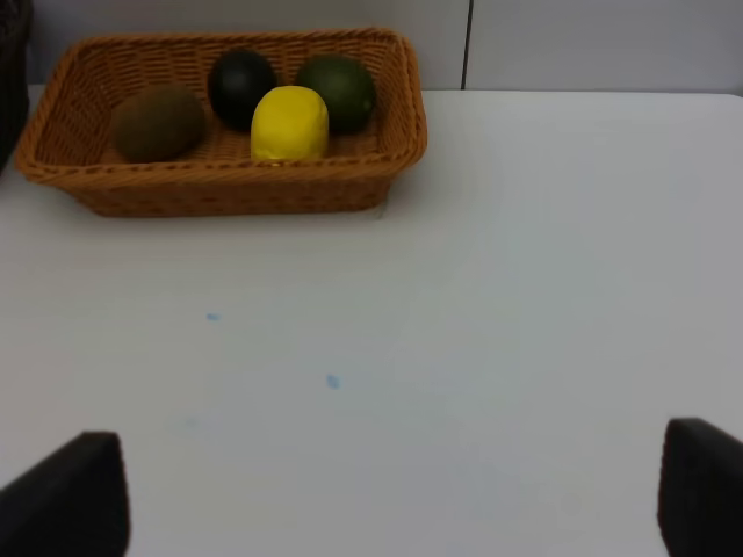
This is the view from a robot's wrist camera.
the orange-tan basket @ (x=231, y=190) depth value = 19.9 inches
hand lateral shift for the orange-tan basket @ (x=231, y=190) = 4.1 inches to the left
